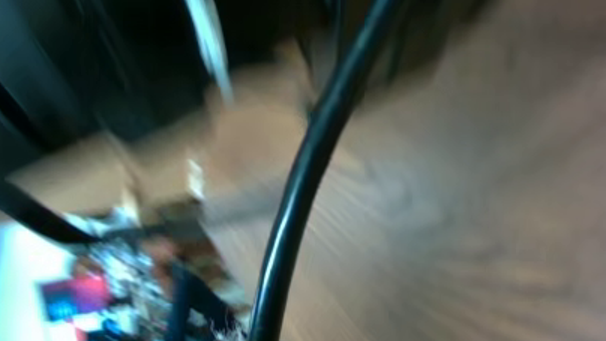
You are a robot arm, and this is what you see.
Taking the spot at 588,223 as the reference, the spot at 423,292 is farther away by 9.1 cm.
Between the spot at 476,236 and the spot at 584,325, the object deeper in the scene is the spot at 476,236.
Seen from the camera, the spot at 471,257 lies further off than the spot at 539,143 by about 4.1 cm.
The scene depth at the spot at 558,12 is 17.2 cm.
Measured point to point, the spot at 584,325 and the spot at 539,143 are 6.7 cm apart.
